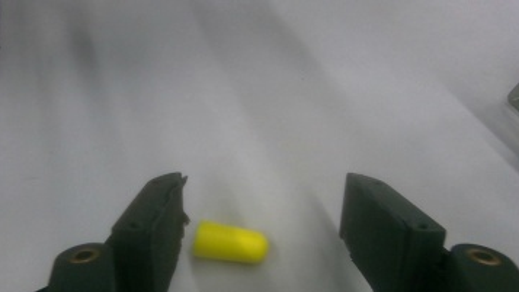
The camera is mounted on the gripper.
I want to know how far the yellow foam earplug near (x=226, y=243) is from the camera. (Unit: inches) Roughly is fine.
Measured from the camera, the yellow foam earplug near (x=226, y=243) is 4 inches away.
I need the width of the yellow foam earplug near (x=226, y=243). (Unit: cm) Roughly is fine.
The yellow foam earplug near (x=226, y=243) is approximately 1 centimetre in width.
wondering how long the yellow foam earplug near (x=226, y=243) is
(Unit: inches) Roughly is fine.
Judging from the image, the yellow foam earplug near (x=226, y=243) is about 1 inch long.
